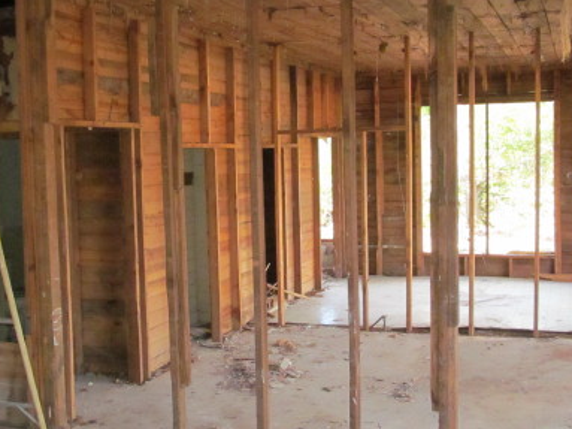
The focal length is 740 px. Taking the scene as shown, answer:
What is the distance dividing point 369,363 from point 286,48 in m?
3.27

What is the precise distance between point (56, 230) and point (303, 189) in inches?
193

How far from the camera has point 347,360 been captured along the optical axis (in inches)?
235

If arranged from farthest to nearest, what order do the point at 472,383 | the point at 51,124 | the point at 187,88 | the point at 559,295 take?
the point at 559,295 > the point at 187,88 > the point at 472,383 > the point at 51,124

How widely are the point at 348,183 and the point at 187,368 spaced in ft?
4.52

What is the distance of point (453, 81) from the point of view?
3.68 m

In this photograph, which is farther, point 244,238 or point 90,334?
point 244,238

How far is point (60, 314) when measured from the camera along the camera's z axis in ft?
14.3

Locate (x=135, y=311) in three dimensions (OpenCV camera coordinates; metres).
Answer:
(-1.10, 0.71, 5.43)

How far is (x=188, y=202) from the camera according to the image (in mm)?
7113

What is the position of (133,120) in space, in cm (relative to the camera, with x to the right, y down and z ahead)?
(-110, -68, 540)

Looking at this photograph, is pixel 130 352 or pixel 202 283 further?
pixel 202 283

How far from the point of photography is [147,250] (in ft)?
18.2

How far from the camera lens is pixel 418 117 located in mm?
9972

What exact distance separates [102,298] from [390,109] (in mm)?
5974

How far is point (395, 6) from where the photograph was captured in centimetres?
540

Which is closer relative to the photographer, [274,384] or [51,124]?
[51,124]

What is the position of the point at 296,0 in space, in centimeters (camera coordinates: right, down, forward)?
(7, -144, 503)

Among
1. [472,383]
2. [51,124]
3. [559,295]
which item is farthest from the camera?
[559,295]

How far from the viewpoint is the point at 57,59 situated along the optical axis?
4.65 m

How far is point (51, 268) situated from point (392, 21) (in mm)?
3361

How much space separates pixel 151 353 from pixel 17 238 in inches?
82.0

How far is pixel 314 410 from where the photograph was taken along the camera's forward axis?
15.5ft
